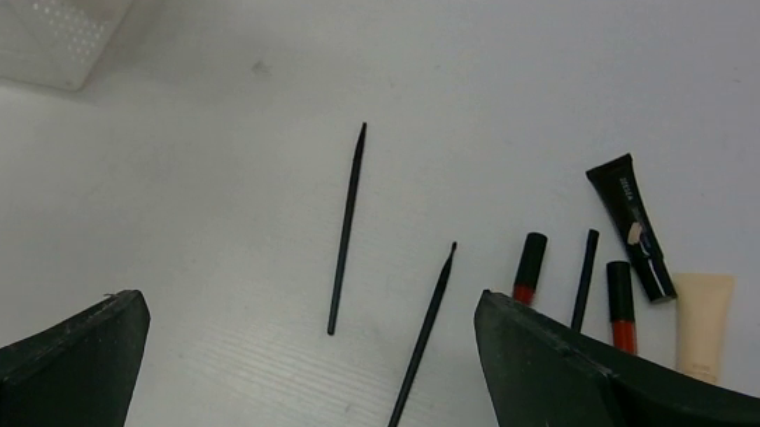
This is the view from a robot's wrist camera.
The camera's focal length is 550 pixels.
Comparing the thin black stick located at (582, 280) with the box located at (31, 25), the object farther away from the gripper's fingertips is the box.
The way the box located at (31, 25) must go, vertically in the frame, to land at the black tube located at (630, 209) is down.
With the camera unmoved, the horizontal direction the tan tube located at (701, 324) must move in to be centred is left.
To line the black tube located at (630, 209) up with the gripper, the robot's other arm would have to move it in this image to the left.
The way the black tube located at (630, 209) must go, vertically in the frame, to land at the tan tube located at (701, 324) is down.
